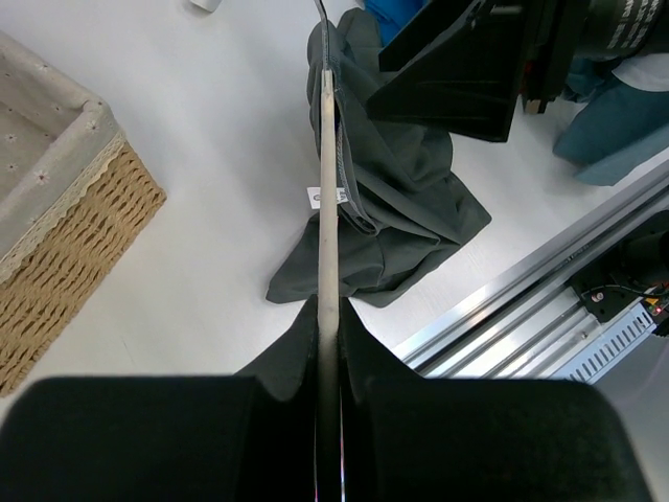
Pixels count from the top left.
### What's the depth of the spot at pixel (347, 18) in this frame?
around 53.5 centimetres

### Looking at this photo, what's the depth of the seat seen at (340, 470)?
no seat in this image

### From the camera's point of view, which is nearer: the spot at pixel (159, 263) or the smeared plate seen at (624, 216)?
not found

### Find any bar. Give the pixel, then the depth in cm.
(330, 189), 16.1 centimetres

